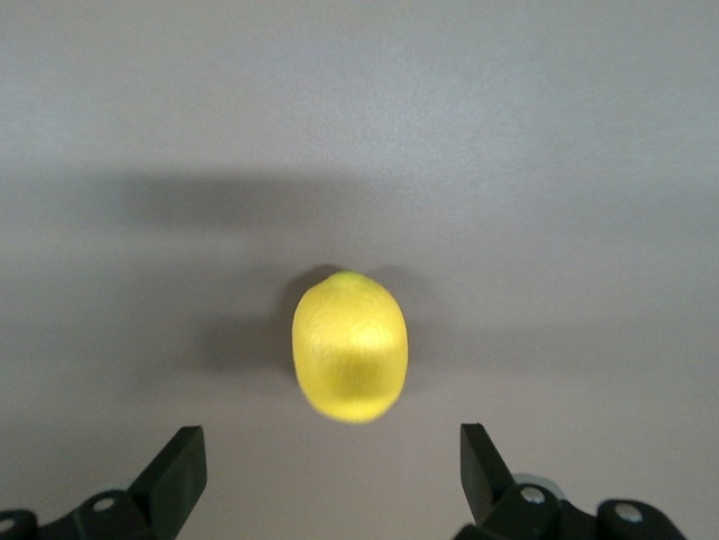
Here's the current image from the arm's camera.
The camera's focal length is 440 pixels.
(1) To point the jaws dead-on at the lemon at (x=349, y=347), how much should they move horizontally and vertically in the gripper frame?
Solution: right 1 cm / up 2 cm
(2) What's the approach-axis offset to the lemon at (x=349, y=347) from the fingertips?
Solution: 4 cm
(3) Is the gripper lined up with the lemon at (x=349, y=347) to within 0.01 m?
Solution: no
